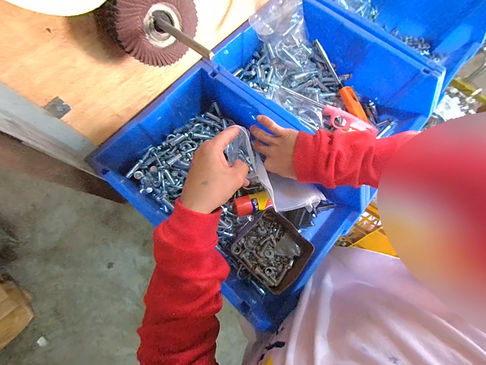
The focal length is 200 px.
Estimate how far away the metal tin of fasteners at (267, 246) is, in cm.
40.0
